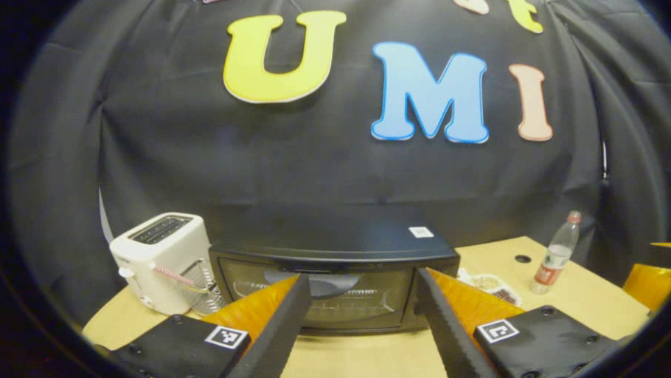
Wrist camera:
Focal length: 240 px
true distance pixel (408, 145) to pixel (512, 130) (millimeters)	383
camera depth of pixel (290, 41) (millimeters)	550
depth to pixel (274, 53) (millimeters)	555
pixel (512, 130) depth from viewpoint (millimeters)	582
pixel (396, 26) z distance from camera (millimeters)	545
pixel (408, 145) depth value (millimeters)	597
